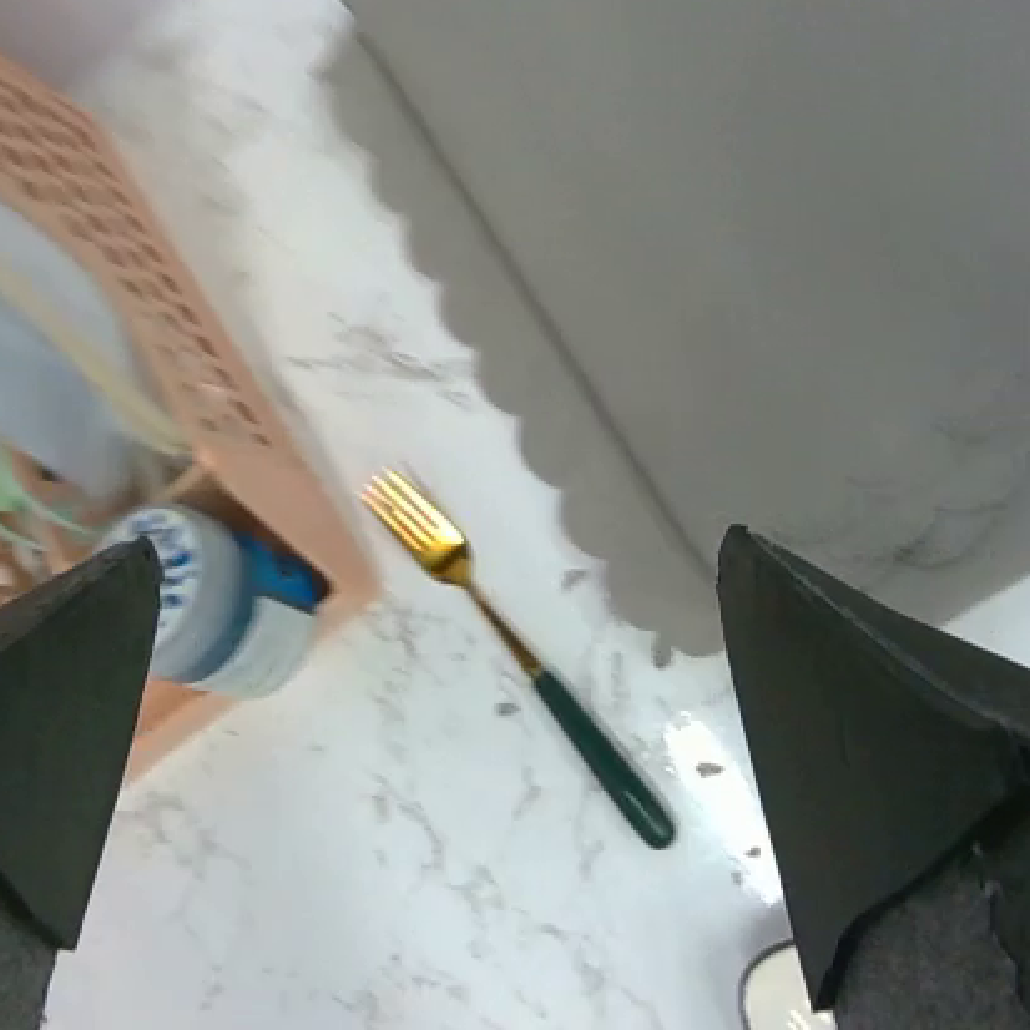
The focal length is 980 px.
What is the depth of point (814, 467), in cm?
37.9
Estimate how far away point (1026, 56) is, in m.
0.374
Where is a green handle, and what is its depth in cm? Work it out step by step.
Location: (617, 774)
Opposite edges: (540, 671), (669, 842)
Size in the image = sqrt((669 - 540)**2 + (842 - 671)**2) = 214 px
Actual size ~ 8.1 cm
Depth = focal length * actual size / size in the image = 980 * 8.1 / 214 = 37.1 cm
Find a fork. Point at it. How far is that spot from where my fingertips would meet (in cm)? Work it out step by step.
Where the fingertips would meet: pixel (435, 557), depth ~ 14.9 cm
Fork: pixel (395, 500), depth ~ 44.6 cm
Forward = object depth - fingertip depth = 44.6 - 14.9 = 29.7 cm
Right of the fingertips ~ -2.1 cm
Down from the fingertips ~ 1.1 cm
Total distance = sqrt(forward**2 + right**2 + down**2) = sqrt(29.7**2 + (-2.1)**2 + 1.1**2) = 29.8 cm
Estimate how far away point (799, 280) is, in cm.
39.4
